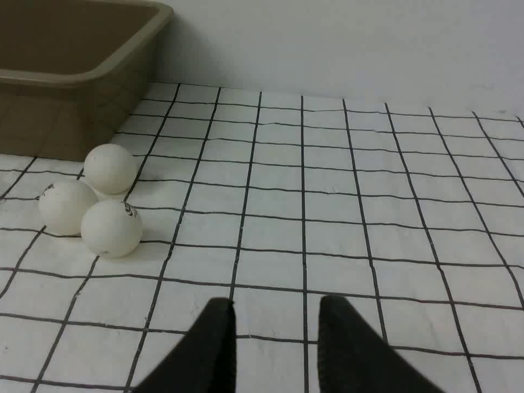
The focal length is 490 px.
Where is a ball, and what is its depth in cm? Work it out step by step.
Location: (112, 221)
Endpoints: (81, 228), (142, 228)
Apparent size = 142 - 81 = 61 px
Real size ≈ 3.9 cm
Depth = focal length × real size / apparent size = 490 × 3.9 / 61 = 31.3 cm
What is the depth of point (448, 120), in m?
0.547
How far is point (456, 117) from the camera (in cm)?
55.2
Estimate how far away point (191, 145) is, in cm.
47.6
